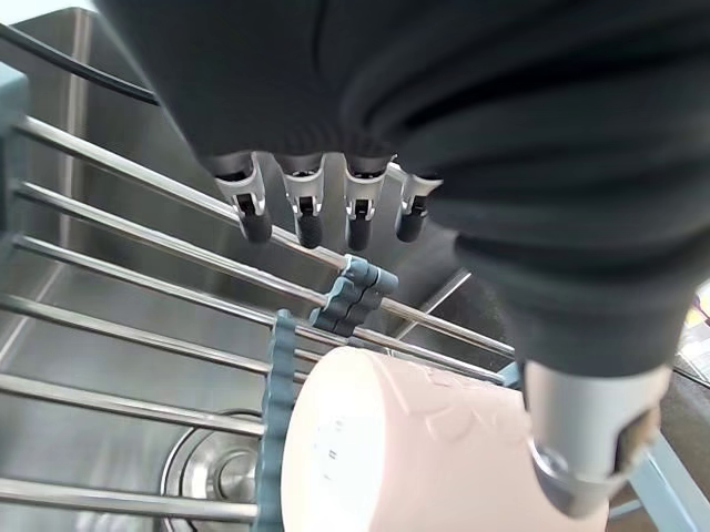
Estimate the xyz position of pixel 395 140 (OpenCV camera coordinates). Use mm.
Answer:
(7, -28, 65)

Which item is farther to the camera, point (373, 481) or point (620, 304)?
point (373, 481)

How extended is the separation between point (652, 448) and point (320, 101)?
247 mm

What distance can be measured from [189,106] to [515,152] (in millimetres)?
62

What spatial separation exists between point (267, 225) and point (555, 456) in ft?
0.47

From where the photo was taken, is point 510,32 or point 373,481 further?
point 373,481

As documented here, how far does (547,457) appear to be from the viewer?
0.08 metres

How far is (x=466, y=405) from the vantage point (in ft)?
0.38

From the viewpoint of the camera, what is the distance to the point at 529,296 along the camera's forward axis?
6.2 cm

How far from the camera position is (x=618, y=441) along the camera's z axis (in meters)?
0.07

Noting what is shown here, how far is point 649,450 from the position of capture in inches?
7.51

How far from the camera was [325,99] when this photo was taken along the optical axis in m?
0.07

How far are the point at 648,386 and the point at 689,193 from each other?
38mm

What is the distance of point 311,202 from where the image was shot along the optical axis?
0.17 m

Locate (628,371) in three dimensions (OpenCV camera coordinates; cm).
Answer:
(5.0, 1.6, 6.4)

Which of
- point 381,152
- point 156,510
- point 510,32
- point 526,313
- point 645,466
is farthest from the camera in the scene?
point 645,466

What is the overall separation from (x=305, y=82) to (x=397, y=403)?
8.6 centimetres

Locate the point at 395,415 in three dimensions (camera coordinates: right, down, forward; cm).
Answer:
(1.0, 3.8, 10.1)

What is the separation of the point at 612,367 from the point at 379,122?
0.206ft

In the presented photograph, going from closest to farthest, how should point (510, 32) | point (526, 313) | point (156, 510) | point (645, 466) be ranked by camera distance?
point (510, 32), point (526, 313), point (156, 510), point (645, 466)

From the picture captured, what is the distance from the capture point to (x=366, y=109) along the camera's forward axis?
62 mm

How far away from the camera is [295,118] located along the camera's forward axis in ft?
0.24
